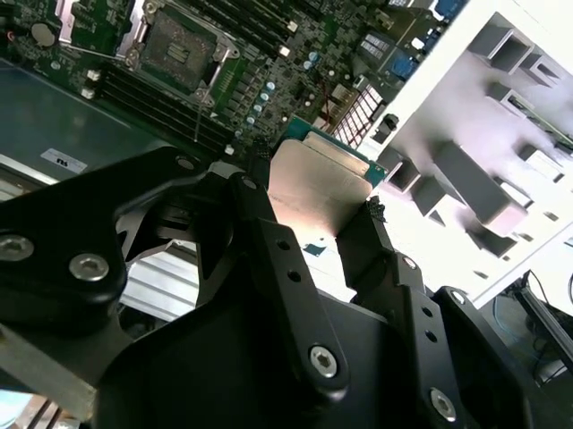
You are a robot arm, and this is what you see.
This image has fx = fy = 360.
For the point at (183, 129) and the point at (175, 164), how much farther from the camera is the first, in mm? Digits only. 276
what depth is the point at (103, 49) at
Give it in mm. Digits only. 337
camera distance: the point at (486, 345) less than the point at (308, 111)? Yes or no? yes
Camera-to-point at (150, 108) range, in mm? Digits only. 367
How far does the camera sit from the point at (149, 119), in mm? Digits only. 373
Compute the norm of the vector from the point at (183, 129) to the point at (486, 345). Give it in mm. Digits only. 350
